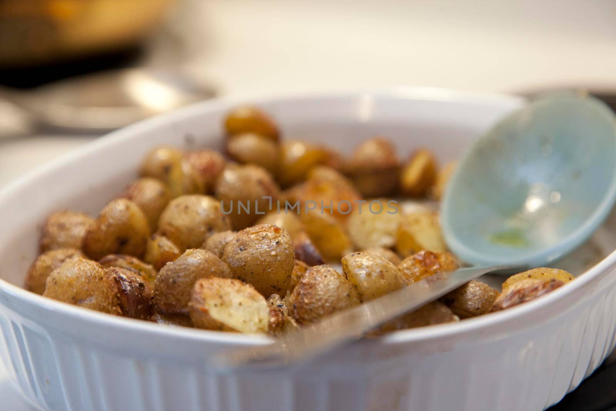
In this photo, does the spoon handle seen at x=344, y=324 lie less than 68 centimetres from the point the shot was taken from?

yes

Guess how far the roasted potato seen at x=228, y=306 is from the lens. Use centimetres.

~40.3 centimetres

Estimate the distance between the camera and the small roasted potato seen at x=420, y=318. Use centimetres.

~40.7 centimetres

